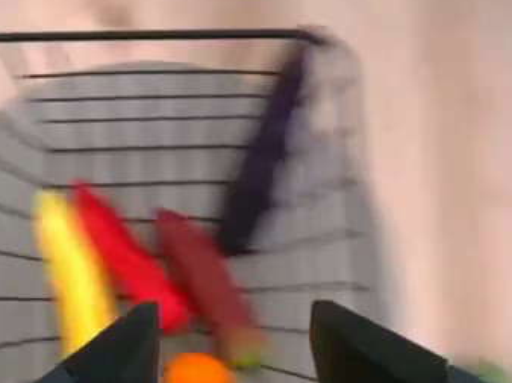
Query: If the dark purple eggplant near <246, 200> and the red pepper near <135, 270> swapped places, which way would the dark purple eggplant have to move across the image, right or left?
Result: left
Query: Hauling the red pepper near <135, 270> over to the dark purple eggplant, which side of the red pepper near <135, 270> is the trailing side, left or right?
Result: left
